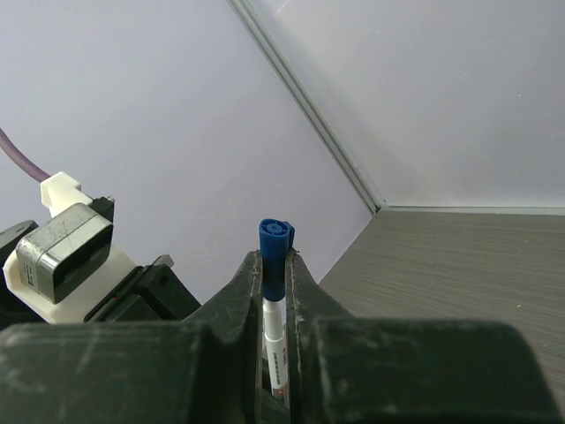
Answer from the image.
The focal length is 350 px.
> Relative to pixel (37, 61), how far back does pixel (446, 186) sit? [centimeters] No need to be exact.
15
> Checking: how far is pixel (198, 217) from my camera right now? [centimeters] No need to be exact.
82
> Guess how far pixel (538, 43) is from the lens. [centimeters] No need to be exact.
50
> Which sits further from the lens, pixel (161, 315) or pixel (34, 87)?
pixel (34, 87)
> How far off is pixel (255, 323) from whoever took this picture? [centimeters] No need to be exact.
8
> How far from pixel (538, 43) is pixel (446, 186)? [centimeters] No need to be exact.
36
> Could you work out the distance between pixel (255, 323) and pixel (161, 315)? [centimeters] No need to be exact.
16
